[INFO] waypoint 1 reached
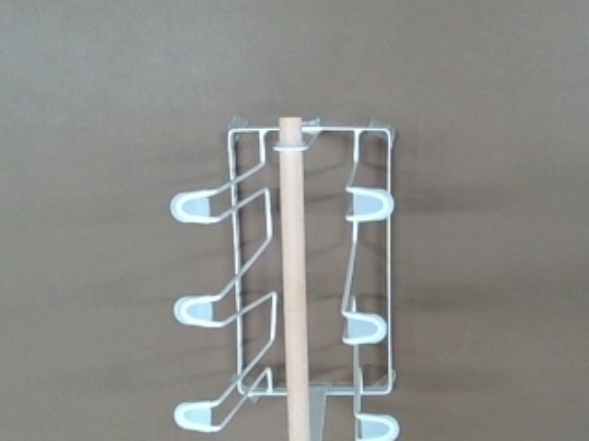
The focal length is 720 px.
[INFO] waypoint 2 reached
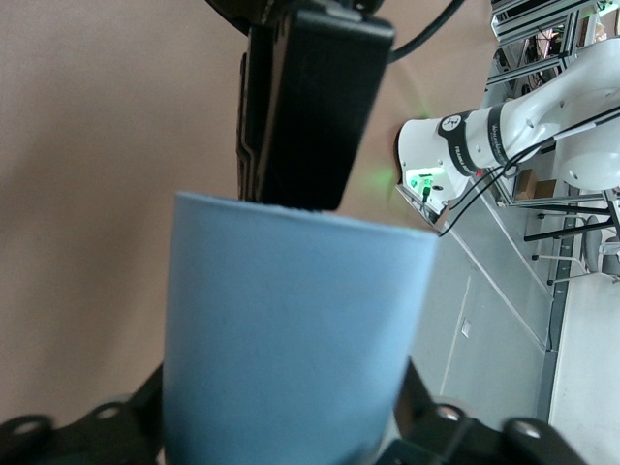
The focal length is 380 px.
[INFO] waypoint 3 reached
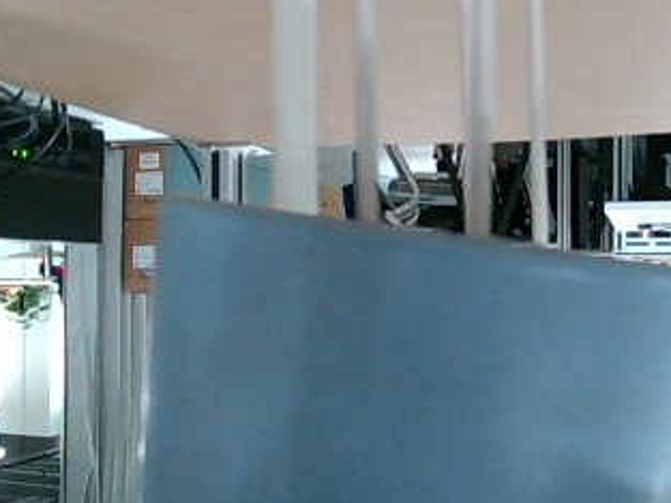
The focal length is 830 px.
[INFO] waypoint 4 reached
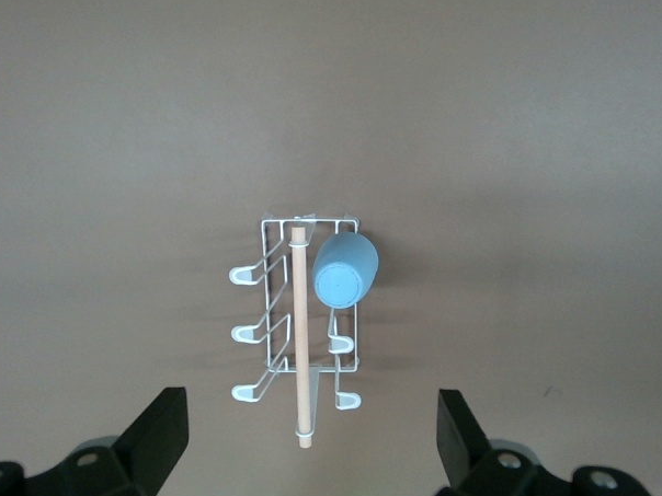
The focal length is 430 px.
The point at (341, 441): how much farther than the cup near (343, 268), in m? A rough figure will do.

0.22 meters

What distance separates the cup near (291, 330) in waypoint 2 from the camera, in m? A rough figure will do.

0.09 meters

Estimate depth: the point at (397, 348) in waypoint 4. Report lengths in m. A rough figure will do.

0.64 meters

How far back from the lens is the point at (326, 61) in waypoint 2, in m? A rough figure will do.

0.11 meters

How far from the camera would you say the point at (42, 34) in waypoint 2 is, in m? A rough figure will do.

0.38 meters

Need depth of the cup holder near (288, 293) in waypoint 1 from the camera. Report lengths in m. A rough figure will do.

0.43 meters

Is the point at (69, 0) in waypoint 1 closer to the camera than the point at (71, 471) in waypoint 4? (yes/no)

No

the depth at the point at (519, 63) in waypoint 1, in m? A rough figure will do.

0.56 meters

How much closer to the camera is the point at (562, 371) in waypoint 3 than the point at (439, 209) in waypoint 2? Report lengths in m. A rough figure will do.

0.79 meters

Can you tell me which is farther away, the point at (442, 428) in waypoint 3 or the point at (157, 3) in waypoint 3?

The point at (157, 3) in waypoint 3

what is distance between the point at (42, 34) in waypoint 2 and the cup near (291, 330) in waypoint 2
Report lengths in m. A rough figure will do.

0.46 meters

